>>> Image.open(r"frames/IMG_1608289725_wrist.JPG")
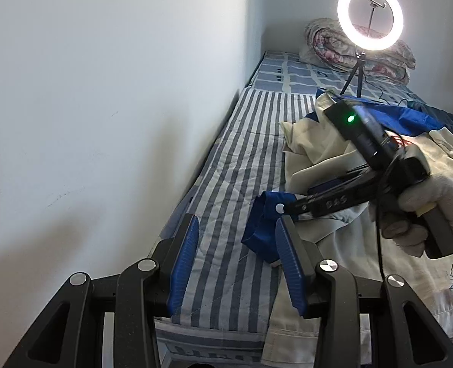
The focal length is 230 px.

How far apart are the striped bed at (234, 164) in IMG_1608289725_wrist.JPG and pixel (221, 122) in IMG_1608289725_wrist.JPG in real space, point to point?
21.8 centimeters.
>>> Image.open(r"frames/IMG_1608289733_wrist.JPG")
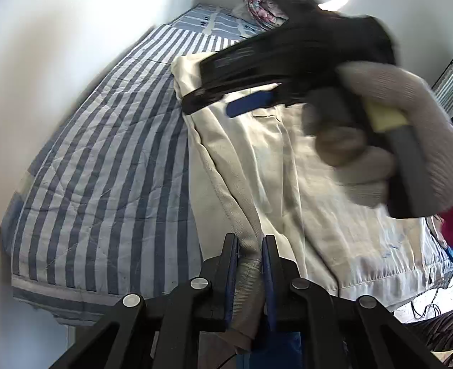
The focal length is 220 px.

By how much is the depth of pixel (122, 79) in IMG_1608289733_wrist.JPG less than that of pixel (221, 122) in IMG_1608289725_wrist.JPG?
29.4 centimeters.
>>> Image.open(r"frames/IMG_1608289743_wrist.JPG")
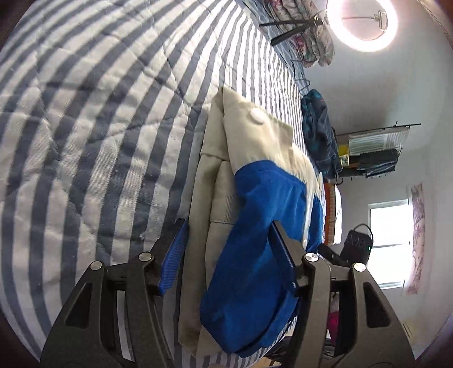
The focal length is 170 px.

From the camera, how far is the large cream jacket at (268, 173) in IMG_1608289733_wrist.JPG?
27.8 centimeters.
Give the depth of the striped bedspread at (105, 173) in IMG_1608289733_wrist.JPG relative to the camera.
22.4 centimeters.
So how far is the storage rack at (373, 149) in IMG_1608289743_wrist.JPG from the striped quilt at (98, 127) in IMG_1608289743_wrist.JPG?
289.5 centimeters.
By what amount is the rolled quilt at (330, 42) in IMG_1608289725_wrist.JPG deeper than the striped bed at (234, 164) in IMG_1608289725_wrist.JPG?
68.5 centimeters.
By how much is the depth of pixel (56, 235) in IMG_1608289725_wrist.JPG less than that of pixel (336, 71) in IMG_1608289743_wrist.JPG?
119.9 centimeters.
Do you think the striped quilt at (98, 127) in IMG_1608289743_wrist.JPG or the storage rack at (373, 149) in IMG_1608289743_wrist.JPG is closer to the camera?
The striped quilt.
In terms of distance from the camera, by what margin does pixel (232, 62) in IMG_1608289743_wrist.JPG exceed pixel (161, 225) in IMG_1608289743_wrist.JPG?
10.0 centimeters.
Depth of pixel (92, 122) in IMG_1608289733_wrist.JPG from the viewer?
25.6 centimeters.
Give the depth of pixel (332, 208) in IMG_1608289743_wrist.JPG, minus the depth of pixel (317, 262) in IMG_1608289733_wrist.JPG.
146.2 centimeters.
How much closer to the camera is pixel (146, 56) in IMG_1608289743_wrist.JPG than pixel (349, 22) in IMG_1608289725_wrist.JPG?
49.1 centimeters.
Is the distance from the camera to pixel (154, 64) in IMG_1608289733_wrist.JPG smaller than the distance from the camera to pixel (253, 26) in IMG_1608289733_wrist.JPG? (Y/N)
Y.
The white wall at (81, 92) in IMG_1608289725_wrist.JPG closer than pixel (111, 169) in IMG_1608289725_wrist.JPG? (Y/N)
Y.
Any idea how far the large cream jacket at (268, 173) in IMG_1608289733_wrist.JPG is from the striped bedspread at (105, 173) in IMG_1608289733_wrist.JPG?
20.2 centimeters.
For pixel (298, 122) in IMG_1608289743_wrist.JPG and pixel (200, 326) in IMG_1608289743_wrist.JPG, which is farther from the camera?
Pixel (298, 122) in IMG_1608289743_wrist.JPG.
